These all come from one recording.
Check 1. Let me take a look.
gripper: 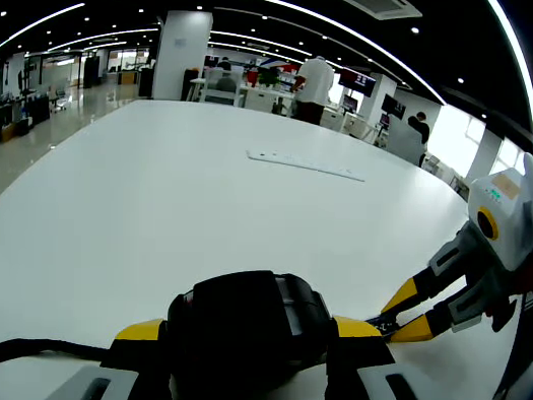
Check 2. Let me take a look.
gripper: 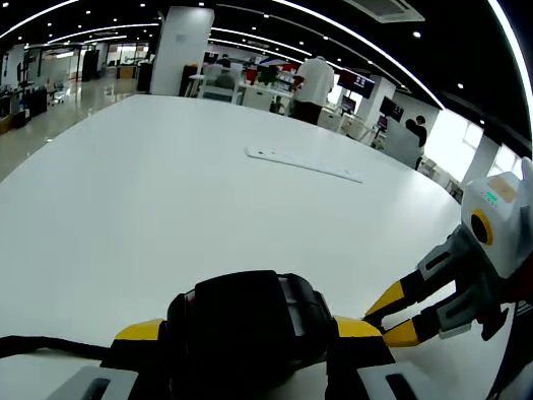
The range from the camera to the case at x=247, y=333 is 6.3 centimetres.
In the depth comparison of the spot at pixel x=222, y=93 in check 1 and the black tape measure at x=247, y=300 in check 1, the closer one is the black tape measure at x=247, y=300 in check 1.
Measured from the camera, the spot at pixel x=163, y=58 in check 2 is 405.8 centimetres away.
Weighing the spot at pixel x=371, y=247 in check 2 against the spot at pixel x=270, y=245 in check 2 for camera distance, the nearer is the spot at pixel x=270, y=245 in check 2.
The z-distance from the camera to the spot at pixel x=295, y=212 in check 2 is 29.3 centimetres.
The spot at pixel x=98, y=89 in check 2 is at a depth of 346.0 centimetres.
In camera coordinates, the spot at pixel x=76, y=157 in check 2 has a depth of 24.7 centimetres.
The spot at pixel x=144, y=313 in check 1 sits 12.6 centimetres from the camera.
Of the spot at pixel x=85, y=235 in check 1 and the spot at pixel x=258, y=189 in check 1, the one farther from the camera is the spot at pixel x=258, y=189 in check 1.
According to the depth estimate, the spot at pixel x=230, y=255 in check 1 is 20.1 centimetres from the camera.
